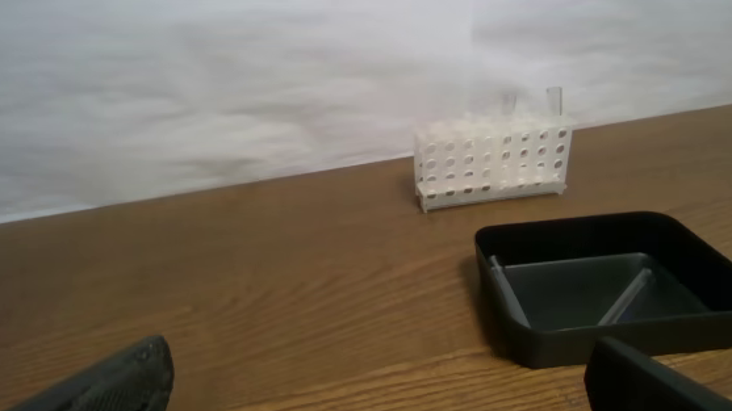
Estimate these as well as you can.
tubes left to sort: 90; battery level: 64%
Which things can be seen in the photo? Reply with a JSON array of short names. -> ["test tube rack", "clear tubes", "open tray", "wooden table", "backdrop", "gripper fingers"]
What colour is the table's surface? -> The table's surface is brown.
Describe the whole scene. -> A wooden tabletop stands in front of a plain white backdrop. A white rack with clear tubes sits towards the back, and an open black tray with slender clear tubes in it is at the right. Two dark gripper fingers reach in from the bottom corners.
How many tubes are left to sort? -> There are 90 tubes left to sort.
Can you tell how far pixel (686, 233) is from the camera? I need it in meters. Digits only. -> 0.360
